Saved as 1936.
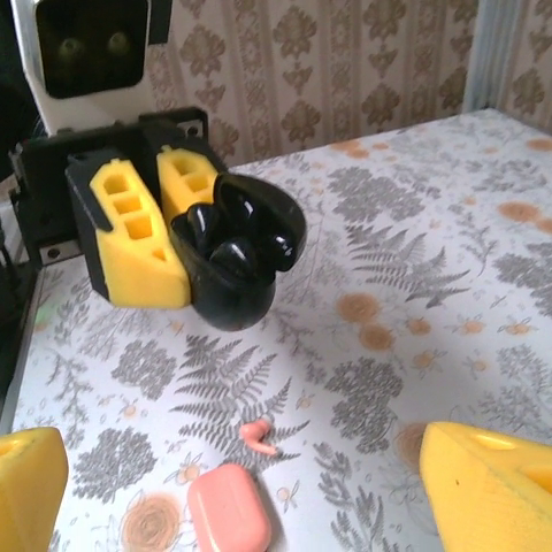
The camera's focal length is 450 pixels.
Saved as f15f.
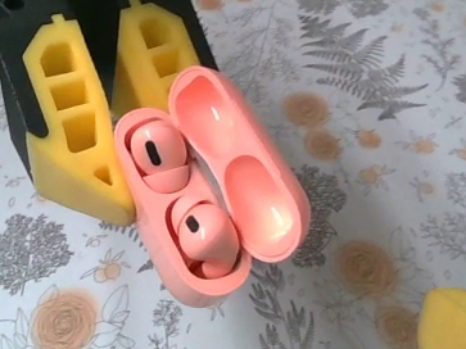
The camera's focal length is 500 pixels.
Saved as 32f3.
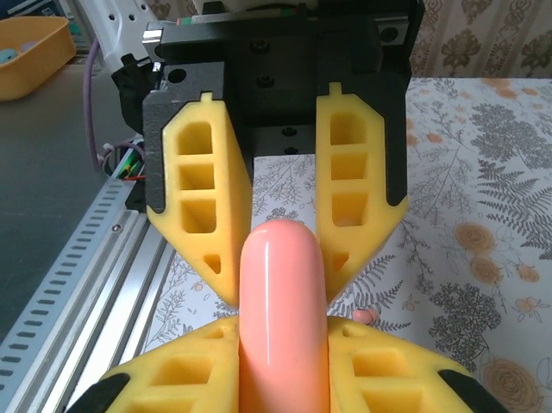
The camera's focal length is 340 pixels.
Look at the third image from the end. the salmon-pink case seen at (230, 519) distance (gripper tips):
21 centimeters.
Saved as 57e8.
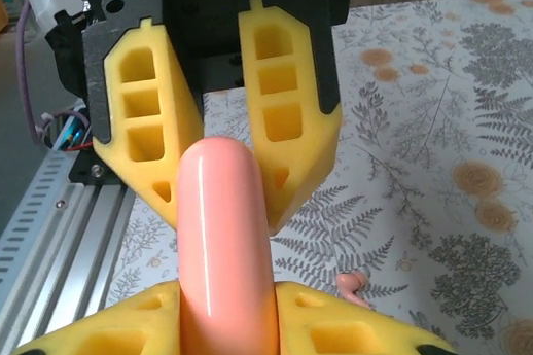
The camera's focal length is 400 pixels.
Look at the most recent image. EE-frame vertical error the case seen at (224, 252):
Up: 2 centimeters.
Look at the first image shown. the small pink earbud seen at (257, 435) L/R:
Right.
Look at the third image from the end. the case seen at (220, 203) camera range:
14 centimeters.
